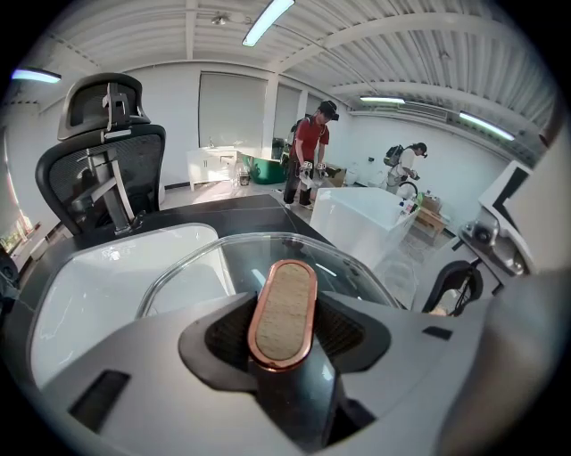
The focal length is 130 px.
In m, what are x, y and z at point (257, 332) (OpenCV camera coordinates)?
(-0.017, 0.067, 0.072)

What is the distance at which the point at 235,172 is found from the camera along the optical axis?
2675mm

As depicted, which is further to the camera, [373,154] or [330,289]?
[373,154]

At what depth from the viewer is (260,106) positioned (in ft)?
8.45

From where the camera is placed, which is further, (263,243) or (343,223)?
(343,223)

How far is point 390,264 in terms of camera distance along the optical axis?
1.35 metres

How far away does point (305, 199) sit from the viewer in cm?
209.4

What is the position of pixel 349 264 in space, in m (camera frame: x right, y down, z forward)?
(0.100, 0.058, 0.193)

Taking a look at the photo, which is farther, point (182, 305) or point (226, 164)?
point (226, 164)

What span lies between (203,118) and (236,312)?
357.5 centimetres

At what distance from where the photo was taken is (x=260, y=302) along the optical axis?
0.295 feet

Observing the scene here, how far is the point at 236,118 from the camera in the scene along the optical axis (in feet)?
8.19

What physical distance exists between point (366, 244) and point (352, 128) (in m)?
4.65

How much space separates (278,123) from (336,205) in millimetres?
3287

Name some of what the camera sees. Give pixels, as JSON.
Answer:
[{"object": "black office chair", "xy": [103, 151]}]

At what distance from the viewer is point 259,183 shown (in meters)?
2.98

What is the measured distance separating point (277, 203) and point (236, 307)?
1.040ft

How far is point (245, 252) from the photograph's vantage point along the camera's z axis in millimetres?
200
